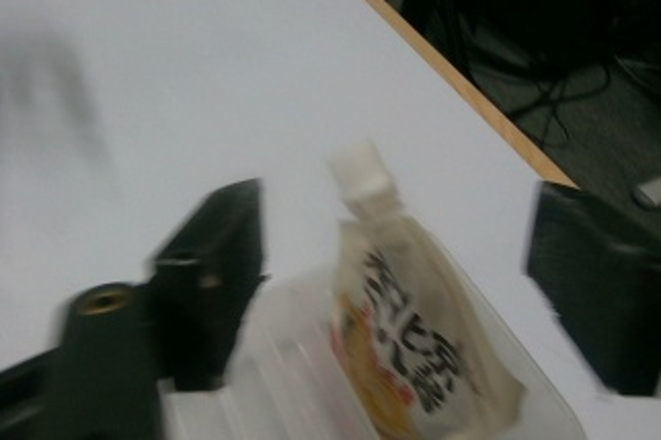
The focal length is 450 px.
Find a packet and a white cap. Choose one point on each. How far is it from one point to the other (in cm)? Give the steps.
Packet: at (436, 387), depth ≈ 15.0 cm
White cap: at (364, 177), depth ≈ 14.5 cm
Gap in the image plane ≈ 7.5 cm
Depth gap = 15.0 − 14.5 = 0.5 cm
Distance = √(gap in the image plane² + depth gap²) = √(7.5² + 0.5²) = 7.5 cm
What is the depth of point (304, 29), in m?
0.495
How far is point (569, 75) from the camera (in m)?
1.647
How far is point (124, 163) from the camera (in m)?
0.347
